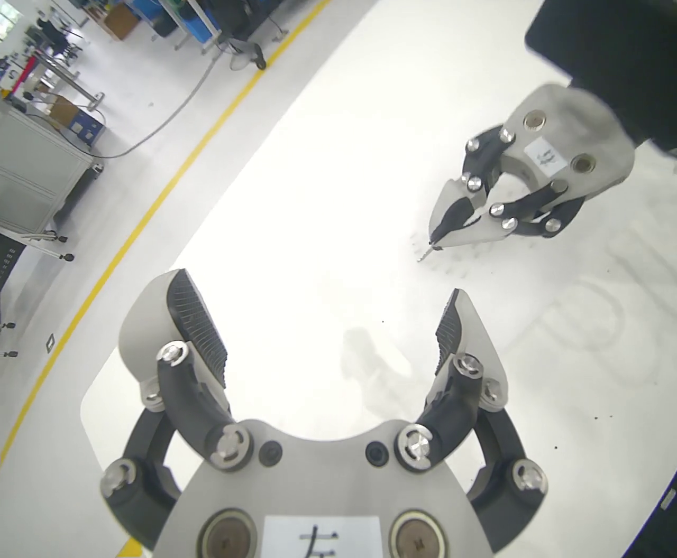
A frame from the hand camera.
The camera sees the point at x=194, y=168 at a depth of 158.8 centimeters.
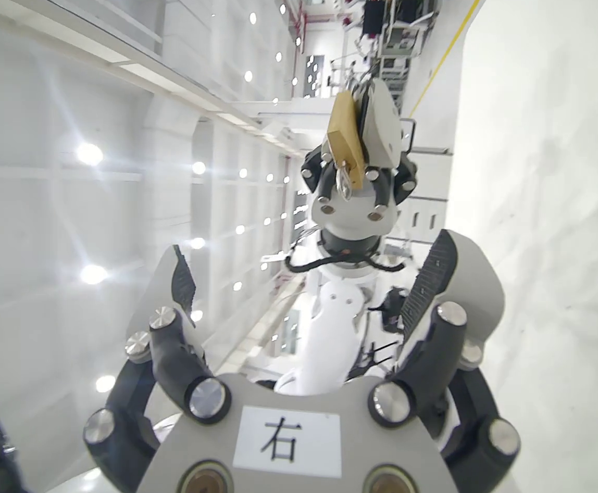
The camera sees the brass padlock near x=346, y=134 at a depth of 12.6 centimeters.
